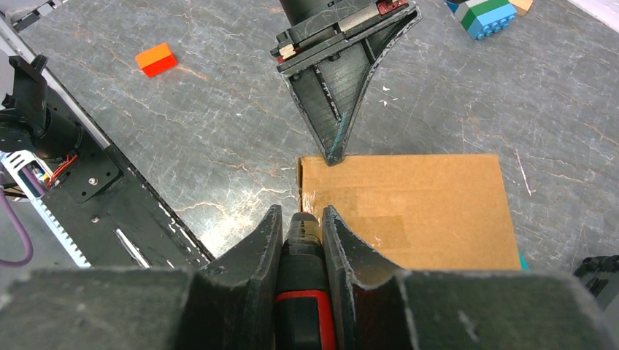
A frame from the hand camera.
Q: What's the depth to the surface at (100, 84)? Use centimetres. Format: JSON
A: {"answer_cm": 48.9}
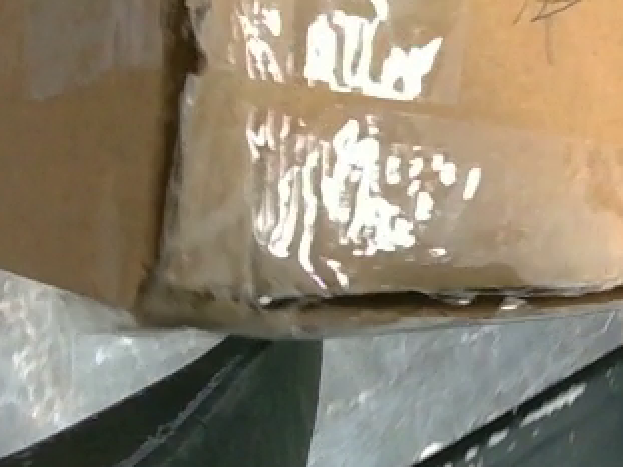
Q: What's the depth to the surface at (267, 145)? Use centimetres. Format: JSON
A: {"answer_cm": 10.5}
